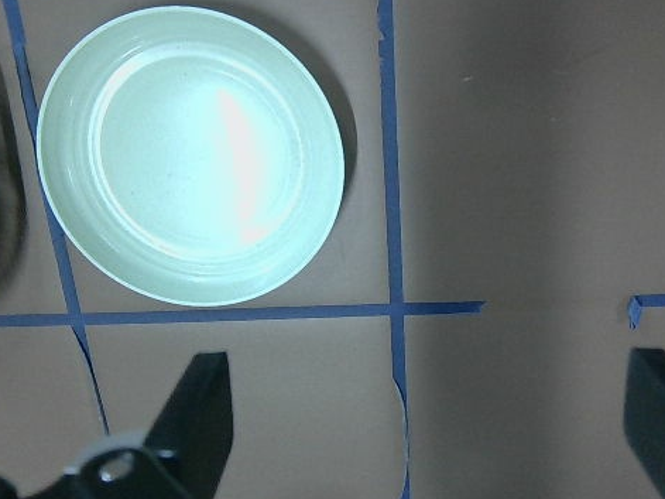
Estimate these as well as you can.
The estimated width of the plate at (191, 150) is 0.20 m.
